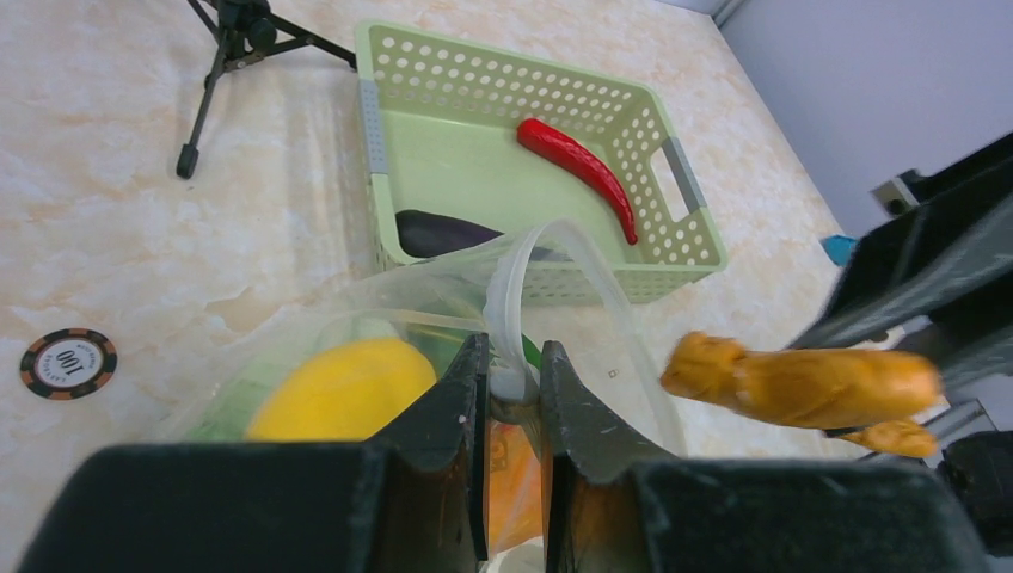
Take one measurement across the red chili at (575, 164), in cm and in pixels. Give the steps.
Actual size ≈ 14.4 cm
Edges: (526, 119), (634, 219)
Apparent size = sqrt((634 - 526)^2 + (219 - 119)^2) = 147 px
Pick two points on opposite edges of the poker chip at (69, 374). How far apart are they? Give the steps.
Actual size ≈ 3.9 cm
Edges: (69, 328), (69, 399)
Apparent size = 399 - 328 = 71 px
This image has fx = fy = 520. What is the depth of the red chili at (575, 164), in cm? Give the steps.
Depth = focal length * actual size / apparent size = 520 * 14.4 / 147 = 50.9 cm
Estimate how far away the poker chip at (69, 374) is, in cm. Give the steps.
Depth = focal length * actual size / apparent size = 520 * 3.9 / 71 = 28.6 cm
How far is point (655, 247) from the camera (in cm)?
50.0
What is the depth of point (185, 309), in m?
0.312
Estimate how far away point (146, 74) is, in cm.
37.1
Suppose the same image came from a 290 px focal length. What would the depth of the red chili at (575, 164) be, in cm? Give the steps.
Depth = focal length * actual size / apparent size = 290 * 14.4 / 147 = 28.4 cm
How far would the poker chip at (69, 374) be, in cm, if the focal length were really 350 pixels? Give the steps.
Depth = focal length * actual size / apparent size = 350 * 3.9 / 71 = 19.2 cm
